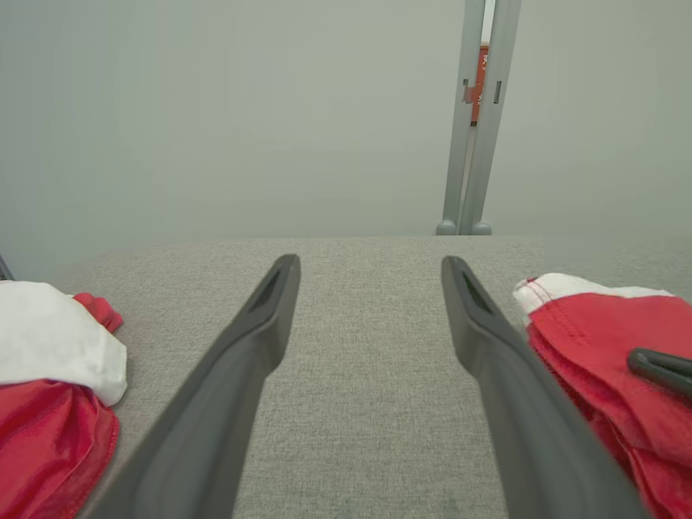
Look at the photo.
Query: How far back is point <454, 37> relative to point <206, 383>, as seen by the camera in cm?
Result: 46.1cm farther.
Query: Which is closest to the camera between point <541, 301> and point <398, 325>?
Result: Point <541, 301> is closer.
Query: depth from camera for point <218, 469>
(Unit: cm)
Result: Estimated at 5.9cm.
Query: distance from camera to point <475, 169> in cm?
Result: Estimated at 63.1cm.
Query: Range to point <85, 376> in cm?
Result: Approximately 20.3cm.
